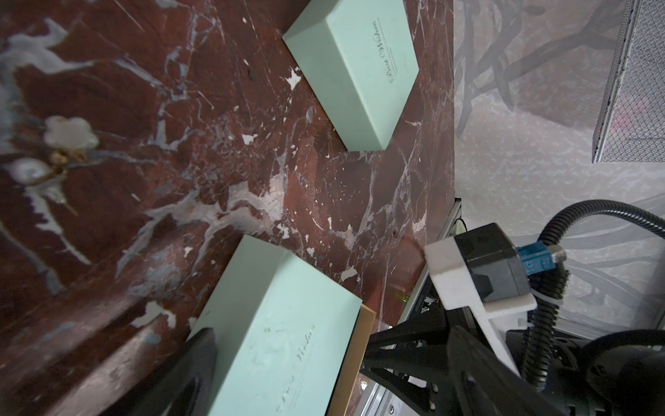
Quick one: fingertip distance to the earrings @ (69, 135)? Answer: 11.4 cm.
